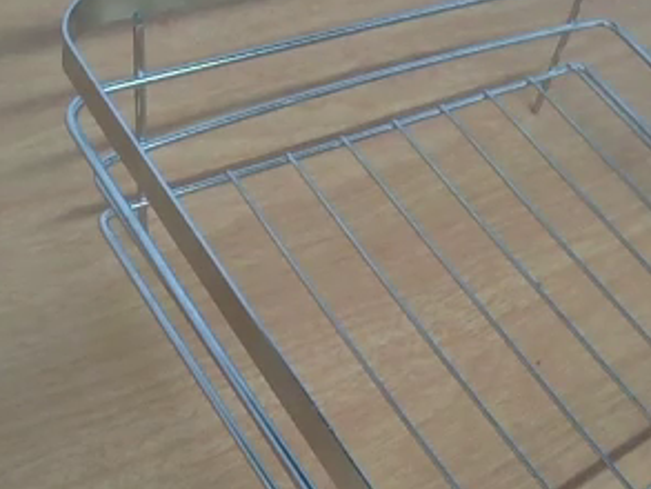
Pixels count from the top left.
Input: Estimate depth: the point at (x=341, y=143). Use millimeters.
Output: about 421 mm
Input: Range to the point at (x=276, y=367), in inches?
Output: about 8.3 in
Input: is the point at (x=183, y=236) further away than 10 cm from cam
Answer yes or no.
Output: yes
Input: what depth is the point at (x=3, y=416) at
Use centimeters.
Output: about 29.5 cm
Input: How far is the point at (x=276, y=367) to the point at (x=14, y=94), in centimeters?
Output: about 23.7 cm
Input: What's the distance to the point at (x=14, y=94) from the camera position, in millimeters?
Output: about 388 mm
